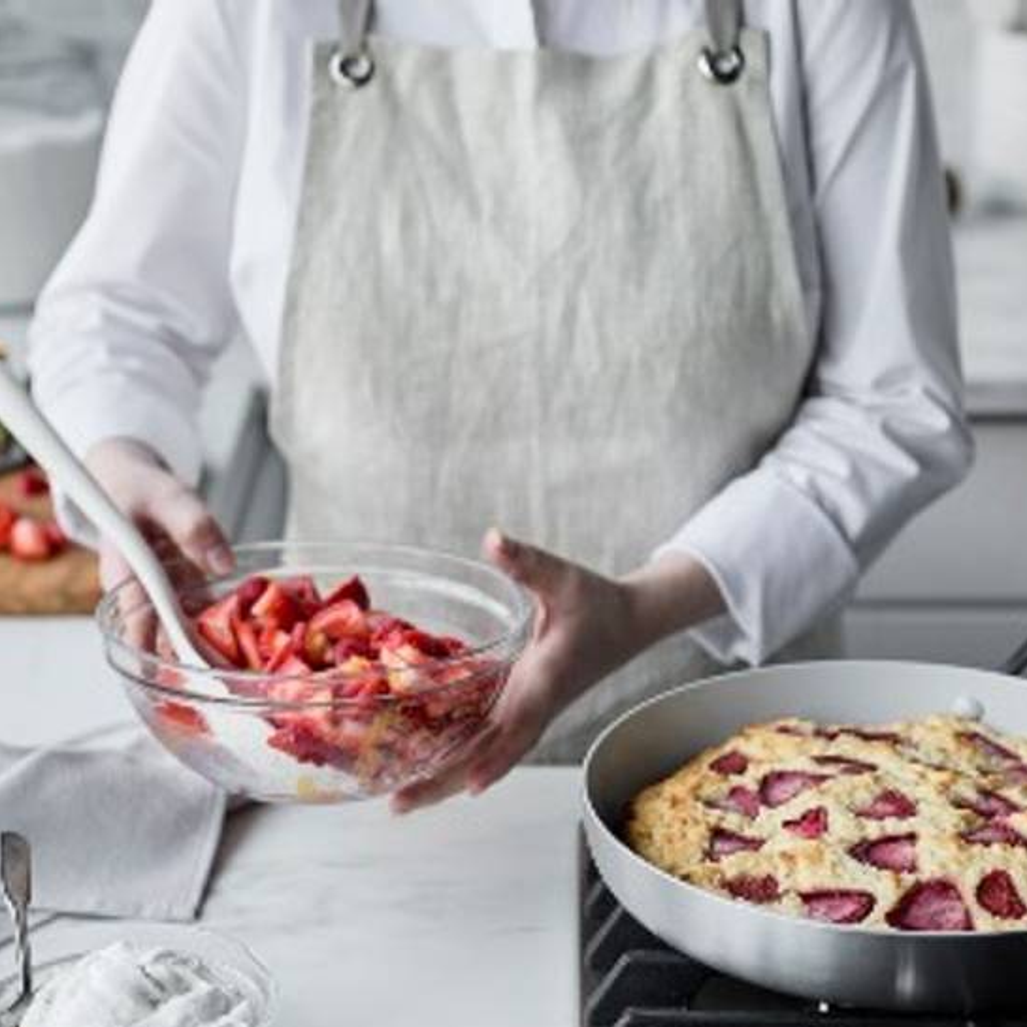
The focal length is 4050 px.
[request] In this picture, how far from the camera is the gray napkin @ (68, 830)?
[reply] 193.2 cm
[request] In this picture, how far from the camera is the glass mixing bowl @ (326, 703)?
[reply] 180.2 cm
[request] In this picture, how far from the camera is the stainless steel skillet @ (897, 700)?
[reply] 191.9 cm
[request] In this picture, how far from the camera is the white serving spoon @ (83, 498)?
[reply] 192.6 cm
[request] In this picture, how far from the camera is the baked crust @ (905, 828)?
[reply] 177.5 cm
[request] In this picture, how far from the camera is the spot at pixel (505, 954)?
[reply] 184.3 cm
